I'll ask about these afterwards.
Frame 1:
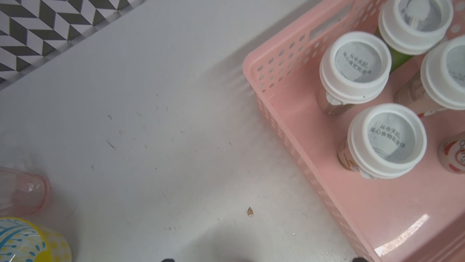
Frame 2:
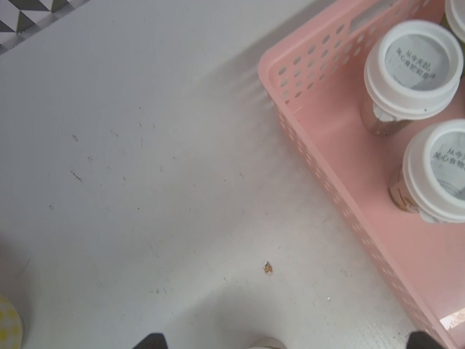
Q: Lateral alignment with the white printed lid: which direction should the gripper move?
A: right
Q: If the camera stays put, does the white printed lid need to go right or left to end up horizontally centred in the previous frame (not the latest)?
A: left
